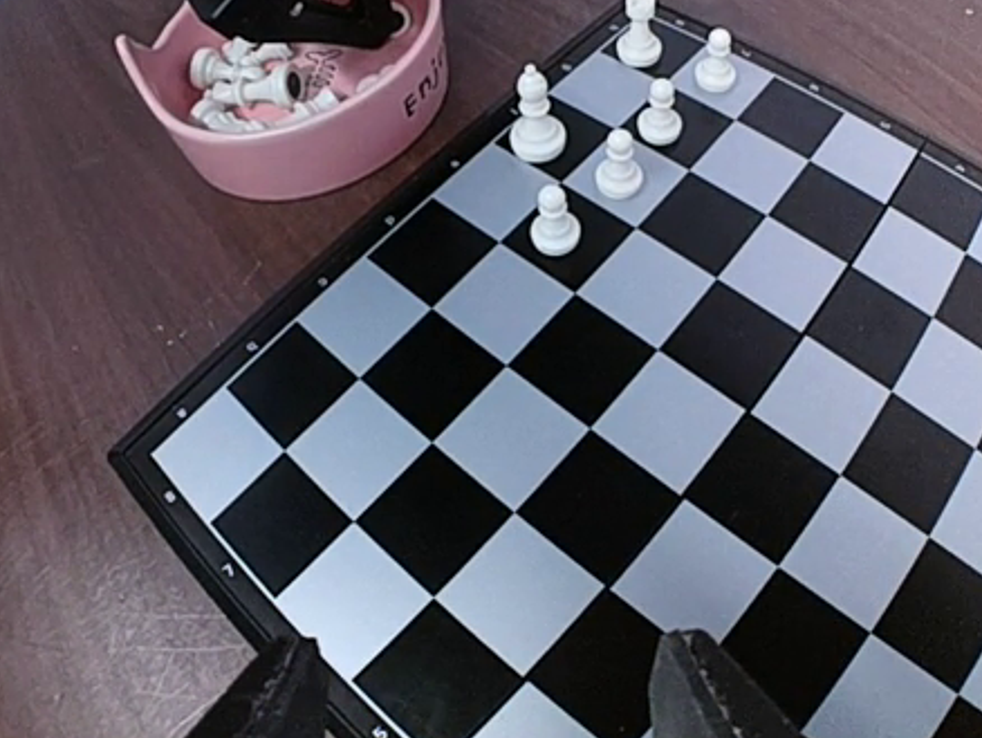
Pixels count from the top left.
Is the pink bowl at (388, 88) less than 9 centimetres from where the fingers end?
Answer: No.
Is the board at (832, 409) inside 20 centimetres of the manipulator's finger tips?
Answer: Yes.
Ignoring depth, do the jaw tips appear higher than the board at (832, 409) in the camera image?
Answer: No.
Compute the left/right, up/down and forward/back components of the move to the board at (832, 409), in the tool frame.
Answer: Right 10.0 centimetres / down 3.0 centimetres / forward 10.5 centimetres.
